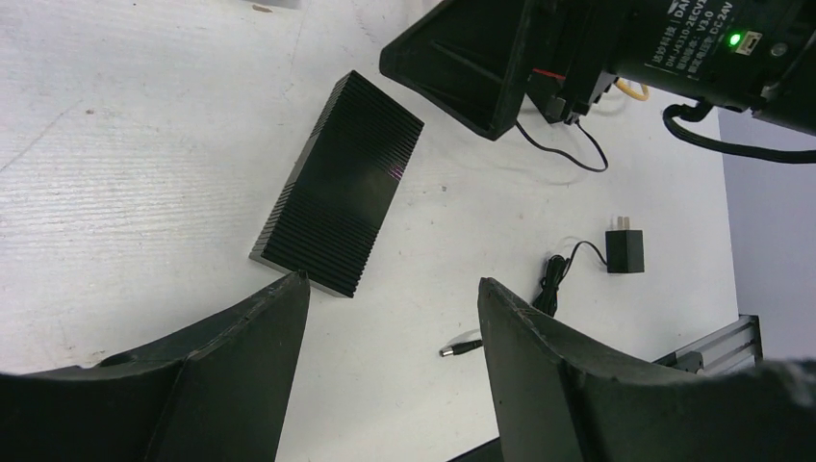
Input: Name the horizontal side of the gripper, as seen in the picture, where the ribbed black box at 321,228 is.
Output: left
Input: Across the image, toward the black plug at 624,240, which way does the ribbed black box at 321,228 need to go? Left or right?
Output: right
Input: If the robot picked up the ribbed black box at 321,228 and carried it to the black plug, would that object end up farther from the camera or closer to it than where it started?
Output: farther
